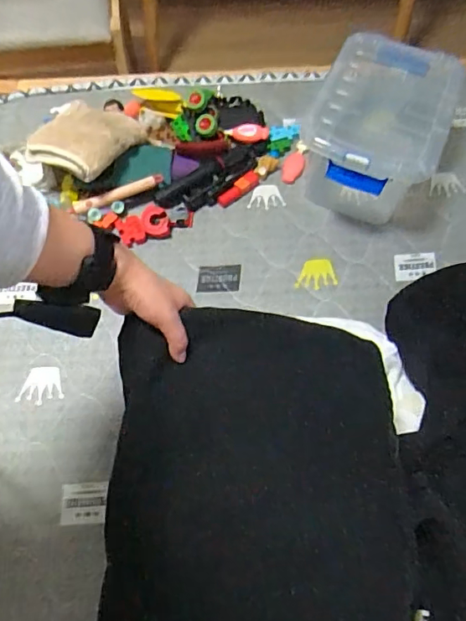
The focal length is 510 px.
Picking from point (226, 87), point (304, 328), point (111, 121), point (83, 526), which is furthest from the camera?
point (226, 87)

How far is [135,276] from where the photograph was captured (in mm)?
452

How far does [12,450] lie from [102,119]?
0.521 meters

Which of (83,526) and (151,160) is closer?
(83,526)

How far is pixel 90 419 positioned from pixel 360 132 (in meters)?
0.571

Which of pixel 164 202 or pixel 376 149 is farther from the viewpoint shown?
pixel 164 202

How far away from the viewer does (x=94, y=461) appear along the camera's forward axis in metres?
0.680

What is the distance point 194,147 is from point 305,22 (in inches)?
44.88

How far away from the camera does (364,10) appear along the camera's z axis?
1.671m

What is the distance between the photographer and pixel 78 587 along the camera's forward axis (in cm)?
61.4

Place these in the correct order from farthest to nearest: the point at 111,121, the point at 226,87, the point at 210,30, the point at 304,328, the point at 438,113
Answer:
the point at 210,30
the point at 226,87
the point at 111,121
the point at 438,113
the point at 304,328

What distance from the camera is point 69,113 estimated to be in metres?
0.810

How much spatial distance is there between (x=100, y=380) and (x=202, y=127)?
442 millimetres

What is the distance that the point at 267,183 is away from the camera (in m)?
0.869

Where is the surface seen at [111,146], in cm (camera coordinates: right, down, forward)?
(-19.1, -25.7, 77.2)

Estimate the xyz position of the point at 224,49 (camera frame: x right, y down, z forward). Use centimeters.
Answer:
(-3.1, -89.1, 168.9)

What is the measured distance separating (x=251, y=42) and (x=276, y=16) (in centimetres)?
12.2

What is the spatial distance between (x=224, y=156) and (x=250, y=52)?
1.036 m

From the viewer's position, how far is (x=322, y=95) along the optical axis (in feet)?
2.518

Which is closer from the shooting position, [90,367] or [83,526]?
[83,526]

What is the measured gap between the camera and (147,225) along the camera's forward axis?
815mm

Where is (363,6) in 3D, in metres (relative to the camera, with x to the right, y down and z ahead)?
(0.440, -1.029, 1.684)

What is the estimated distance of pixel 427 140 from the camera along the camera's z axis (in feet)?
2.350
